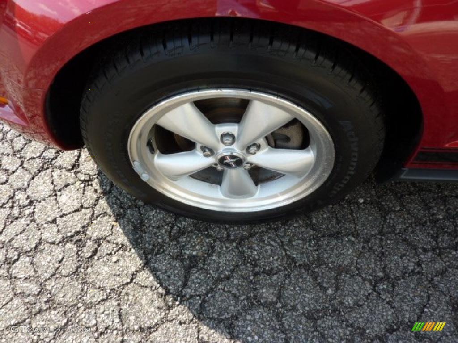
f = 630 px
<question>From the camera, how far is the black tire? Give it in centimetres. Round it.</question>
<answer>~125 centimetres</answer>
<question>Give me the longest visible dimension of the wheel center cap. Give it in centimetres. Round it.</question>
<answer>~6 centimetres</answer>
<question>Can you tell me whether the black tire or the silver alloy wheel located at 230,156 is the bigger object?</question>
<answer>the black tire</answer>
